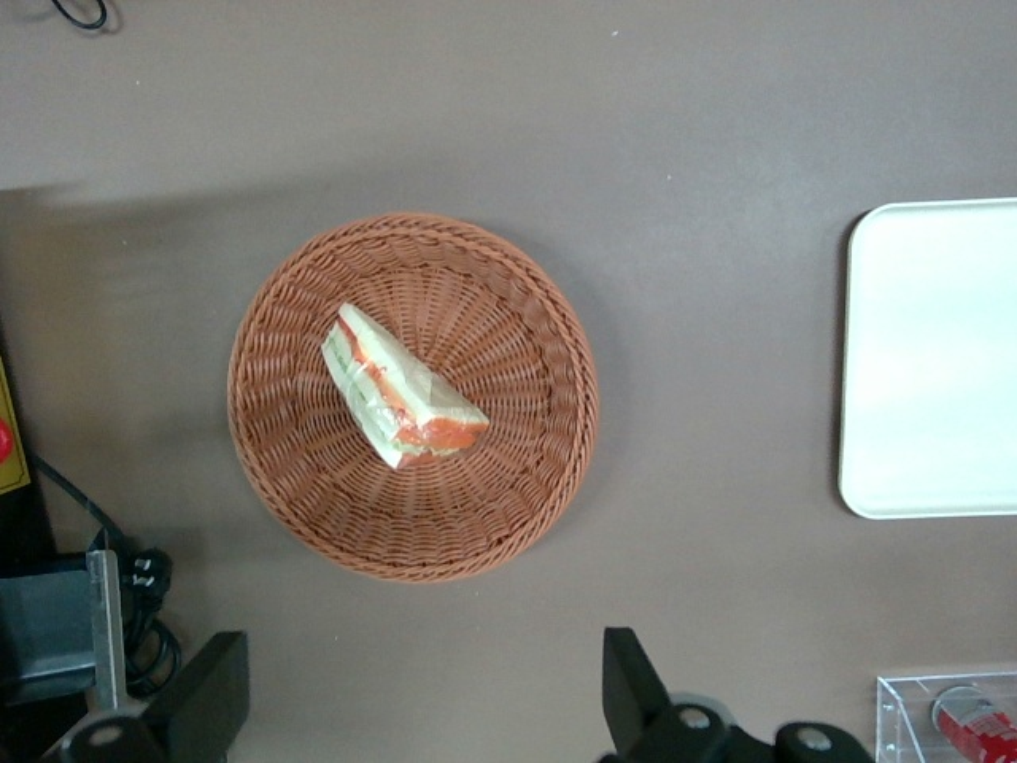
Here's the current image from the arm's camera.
Width-wise, the basket at 523,477 comes in at 294mm.
The sandwich at 398,387 has a width of 71mm.
The vector from the basket at 523,477 to the sandwich at 398,387 has a length of 134mm.
